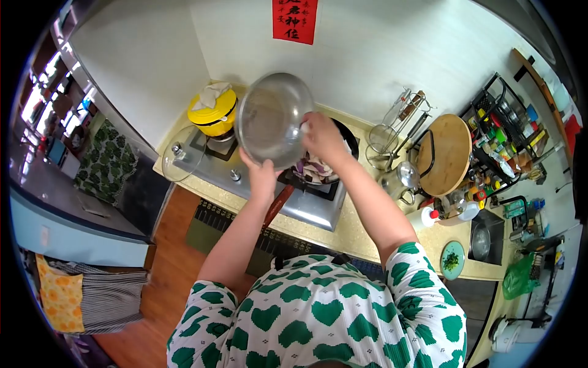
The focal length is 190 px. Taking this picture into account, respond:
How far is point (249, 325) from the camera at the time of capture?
19.2 cm

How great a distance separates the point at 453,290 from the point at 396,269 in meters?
1.938

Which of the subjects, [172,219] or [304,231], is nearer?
[304,231]

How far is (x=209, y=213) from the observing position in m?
1.472

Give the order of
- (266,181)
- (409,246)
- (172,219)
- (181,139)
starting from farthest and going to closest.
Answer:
(172,219), (181,139), (266,181), (409,246)

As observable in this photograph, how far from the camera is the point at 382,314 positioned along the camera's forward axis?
0.640 ft

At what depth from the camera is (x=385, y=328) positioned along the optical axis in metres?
0.165

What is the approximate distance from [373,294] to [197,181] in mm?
750

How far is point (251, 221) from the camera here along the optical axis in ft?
1.226

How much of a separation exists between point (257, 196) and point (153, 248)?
1591 mm

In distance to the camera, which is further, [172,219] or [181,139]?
[172,219]

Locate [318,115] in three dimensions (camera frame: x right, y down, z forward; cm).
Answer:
(4.3, -13.9, 42.4)

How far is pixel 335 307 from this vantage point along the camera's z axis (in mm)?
223

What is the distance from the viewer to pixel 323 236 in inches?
26.76

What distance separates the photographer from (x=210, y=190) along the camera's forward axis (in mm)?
724

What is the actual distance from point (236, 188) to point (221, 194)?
64mm

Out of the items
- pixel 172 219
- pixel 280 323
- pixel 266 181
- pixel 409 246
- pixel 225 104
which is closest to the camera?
pixel 280 323

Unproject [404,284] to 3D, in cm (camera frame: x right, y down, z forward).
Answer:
(17.2, 17.9, 23.7)

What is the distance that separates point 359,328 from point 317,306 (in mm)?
74

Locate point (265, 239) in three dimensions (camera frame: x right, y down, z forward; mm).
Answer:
(-278, 515, 1449)

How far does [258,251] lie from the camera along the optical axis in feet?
4.730

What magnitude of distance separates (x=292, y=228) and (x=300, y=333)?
0.502 m

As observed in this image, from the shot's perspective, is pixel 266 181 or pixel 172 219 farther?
pixel 172 219
